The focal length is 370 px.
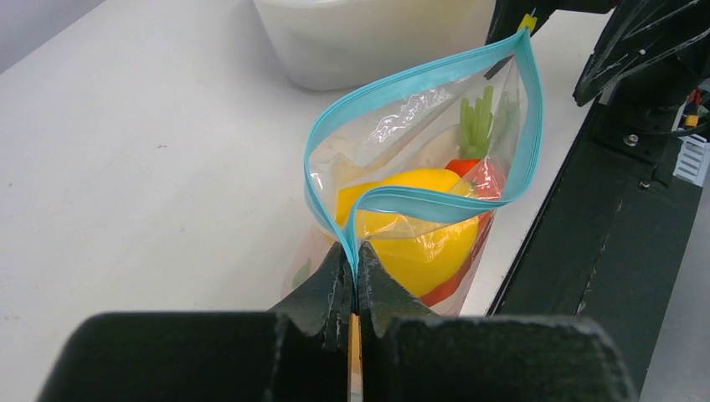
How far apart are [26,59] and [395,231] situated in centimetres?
66.7

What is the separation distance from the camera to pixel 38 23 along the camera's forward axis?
0.52 metres

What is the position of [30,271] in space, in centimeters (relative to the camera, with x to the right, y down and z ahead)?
(-35.4, 6.6, 38.4)

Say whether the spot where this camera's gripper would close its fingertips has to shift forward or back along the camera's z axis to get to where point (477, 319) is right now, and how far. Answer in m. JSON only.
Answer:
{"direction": "back", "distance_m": 0.120}

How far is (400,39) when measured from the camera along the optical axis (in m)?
0.38

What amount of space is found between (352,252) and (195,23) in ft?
1.84

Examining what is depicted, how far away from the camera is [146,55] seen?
1.674 feet

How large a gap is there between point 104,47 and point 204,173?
11.80 inches

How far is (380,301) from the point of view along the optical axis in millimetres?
82

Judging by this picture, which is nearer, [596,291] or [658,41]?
[658,41]

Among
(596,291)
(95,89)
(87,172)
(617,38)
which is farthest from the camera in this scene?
(95,89)

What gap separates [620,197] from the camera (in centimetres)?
37.8

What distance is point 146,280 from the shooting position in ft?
1.22

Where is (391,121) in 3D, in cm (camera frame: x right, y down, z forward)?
(1.9, -4.8, 19.2)

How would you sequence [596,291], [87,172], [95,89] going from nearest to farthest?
1. [596,291]
2. [87,172]
3. [95,89]

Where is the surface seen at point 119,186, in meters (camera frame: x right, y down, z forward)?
(-0.283, -0.029, 0.422)

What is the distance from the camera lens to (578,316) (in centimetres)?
32.9

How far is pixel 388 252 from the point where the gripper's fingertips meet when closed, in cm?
2.2

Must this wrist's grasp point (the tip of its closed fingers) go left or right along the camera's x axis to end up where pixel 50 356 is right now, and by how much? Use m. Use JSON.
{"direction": "left", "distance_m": 0.023}

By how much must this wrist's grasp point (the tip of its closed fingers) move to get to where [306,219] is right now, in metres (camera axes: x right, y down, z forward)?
(-0.052, -0.008, 0.238)

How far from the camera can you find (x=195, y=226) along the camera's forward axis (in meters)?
0.39

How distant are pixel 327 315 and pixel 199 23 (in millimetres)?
597

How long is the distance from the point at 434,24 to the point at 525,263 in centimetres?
26.5

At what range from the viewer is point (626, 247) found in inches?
13.95

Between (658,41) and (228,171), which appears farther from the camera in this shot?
(228,171)

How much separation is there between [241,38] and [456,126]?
0.41m

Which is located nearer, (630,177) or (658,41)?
(658,41)
